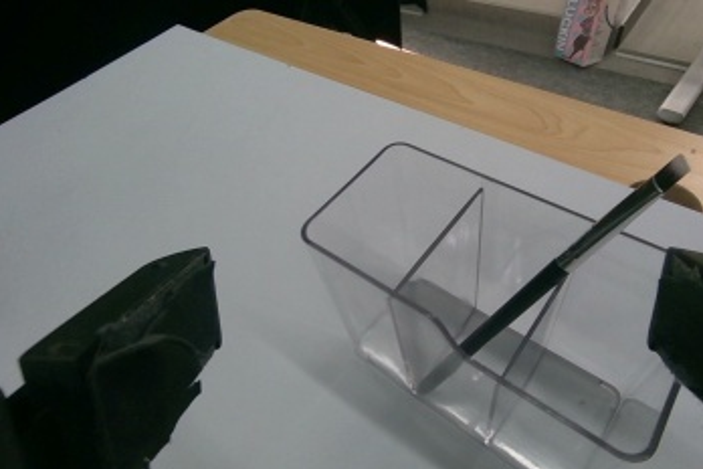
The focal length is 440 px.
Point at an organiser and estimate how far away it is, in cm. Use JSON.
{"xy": [459, 223], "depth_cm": 16.8}
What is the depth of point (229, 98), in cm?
40.9
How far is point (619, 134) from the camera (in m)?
0.346
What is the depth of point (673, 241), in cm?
25.6
